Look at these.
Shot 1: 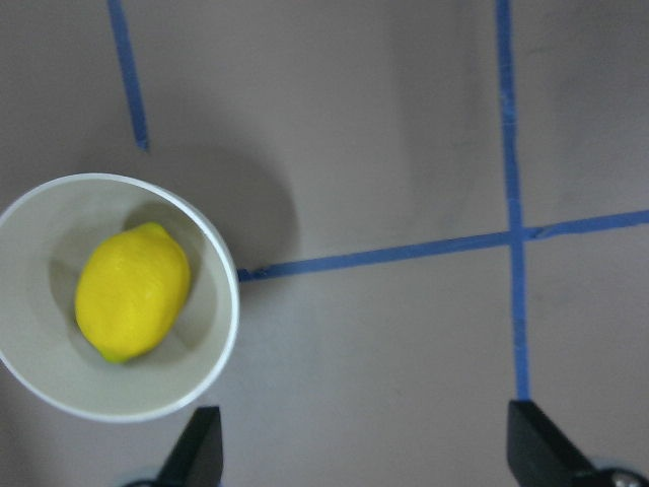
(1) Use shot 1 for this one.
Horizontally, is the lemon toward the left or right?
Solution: left
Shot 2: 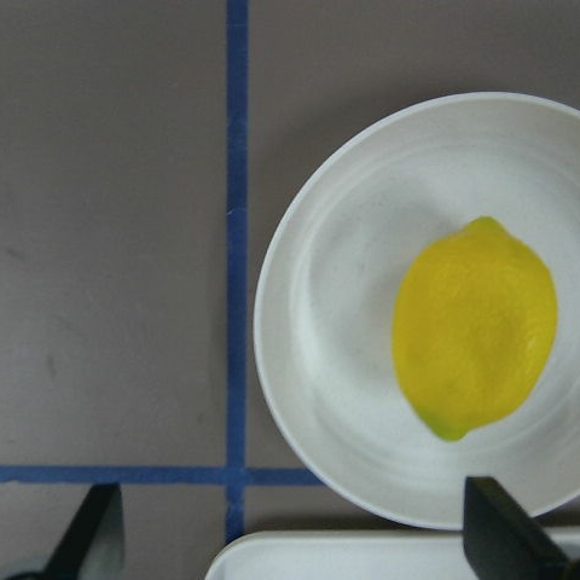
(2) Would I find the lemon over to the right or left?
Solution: right
